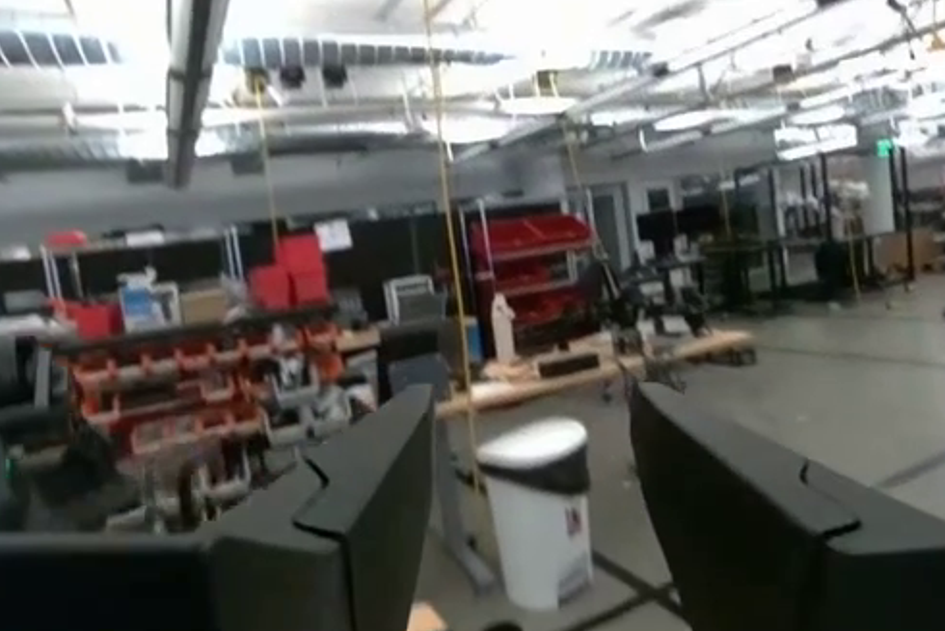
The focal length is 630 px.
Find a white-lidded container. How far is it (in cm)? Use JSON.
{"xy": [535, 460], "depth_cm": 220.7}
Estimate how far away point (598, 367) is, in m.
2.663
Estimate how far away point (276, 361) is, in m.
2.237
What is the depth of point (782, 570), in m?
0.064
